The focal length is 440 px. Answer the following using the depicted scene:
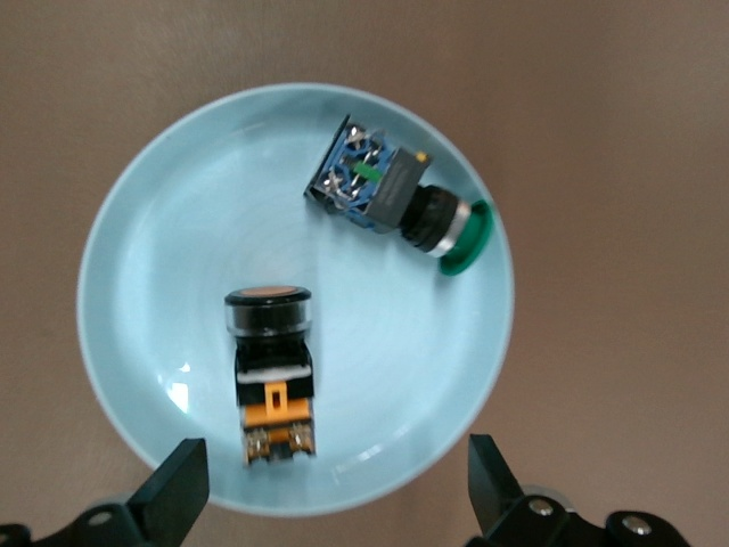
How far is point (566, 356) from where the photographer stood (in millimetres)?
248

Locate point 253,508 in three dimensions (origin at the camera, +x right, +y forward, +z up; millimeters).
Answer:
(-50, 191, -100)

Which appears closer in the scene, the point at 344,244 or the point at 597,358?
the point at 344,244

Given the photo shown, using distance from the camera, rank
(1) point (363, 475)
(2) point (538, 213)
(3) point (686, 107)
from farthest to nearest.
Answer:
(3) point (686, 107) → (2) point (538, 213) → (1) point (363, 475)

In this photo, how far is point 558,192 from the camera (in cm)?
23.7

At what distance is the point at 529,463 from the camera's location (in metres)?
0.248

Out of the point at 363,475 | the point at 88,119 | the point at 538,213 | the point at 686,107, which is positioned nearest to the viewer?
the point at 88,119

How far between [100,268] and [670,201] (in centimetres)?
29.8

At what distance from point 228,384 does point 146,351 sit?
37 mm

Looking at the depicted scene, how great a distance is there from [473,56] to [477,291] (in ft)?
0.381

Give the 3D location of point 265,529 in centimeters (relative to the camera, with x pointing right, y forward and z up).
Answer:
(-4.9, 21.0, -12.0)

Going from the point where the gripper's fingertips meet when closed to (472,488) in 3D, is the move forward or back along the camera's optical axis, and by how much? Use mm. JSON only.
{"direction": "back", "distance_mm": 22}

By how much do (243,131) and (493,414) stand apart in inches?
7.44

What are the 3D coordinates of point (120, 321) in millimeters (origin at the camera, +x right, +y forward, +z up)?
(-102, 180, -18)

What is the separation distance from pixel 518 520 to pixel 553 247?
0.170m

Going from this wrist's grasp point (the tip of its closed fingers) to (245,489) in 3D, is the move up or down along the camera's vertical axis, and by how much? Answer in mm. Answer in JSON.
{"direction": "down", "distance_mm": 31}

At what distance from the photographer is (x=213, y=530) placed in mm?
204

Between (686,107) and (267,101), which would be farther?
(686,107)

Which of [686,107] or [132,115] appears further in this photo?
[686,107]

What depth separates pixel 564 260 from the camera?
24.2cm

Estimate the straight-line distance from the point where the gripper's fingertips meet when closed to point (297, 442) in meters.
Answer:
0.022

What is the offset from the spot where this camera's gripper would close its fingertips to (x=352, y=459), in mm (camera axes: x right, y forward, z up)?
(3, 51, -26)

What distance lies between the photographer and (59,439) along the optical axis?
18.3 cm

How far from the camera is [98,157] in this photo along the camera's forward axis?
0.582 feet

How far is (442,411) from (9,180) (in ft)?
0.693

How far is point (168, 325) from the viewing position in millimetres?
188

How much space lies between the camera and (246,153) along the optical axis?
0.189 m
